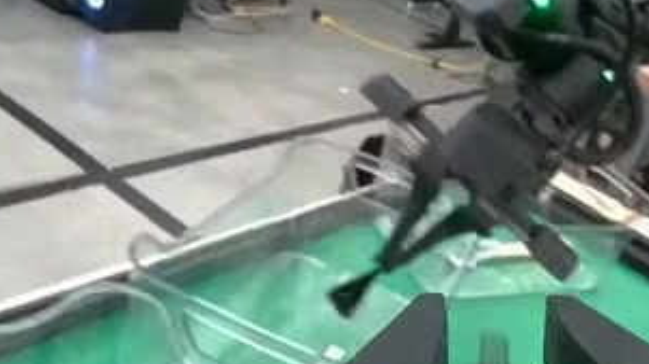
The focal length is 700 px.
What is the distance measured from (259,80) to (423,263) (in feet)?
8.839

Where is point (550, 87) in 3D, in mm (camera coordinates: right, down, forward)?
(142, -59, 423)

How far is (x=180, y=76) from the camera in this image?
307.7 centimetres

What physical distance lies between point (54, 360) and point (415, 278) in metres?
0.298

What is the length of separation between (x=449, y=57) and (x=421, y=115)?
4.074m

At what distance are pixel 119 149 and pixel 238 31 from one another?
1.565 m

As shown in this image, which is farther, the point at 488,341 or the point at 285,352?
the point at 488,341

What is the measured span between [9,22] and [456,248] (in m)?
2.933

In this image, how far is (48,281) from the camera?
5.787 feet

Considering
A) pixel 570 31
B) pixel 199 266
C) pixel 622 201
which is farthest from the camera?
pixel 622 201

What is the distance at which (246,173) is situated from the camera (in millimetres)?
2473

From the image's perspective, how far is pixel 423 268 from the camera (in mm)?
633

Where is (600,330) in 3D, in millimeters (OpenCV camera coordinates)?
(36, 19, 85)

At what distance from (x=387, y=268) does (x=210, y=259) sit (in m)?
0.151

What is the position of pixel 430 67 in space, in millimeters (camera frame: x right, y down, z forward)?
(634, -672, 4098)

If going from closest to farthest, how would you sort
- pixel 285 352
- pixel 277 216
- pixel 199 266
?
1. pixel 285 352
2. pixel 199 266
3. pixel 277 216

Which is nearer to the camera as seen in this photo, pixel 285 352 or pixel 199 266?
pixel 285 352

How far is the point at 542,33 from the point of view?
397 millimetres

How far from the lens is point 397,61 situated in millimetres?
4070

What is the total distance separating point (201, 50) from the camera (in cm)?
339.8

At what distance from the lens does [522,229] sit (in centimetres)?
43.4

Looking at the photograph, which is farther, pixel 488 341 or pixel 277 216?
pixel 277 216

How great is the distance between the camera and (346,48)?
4022 millimetres
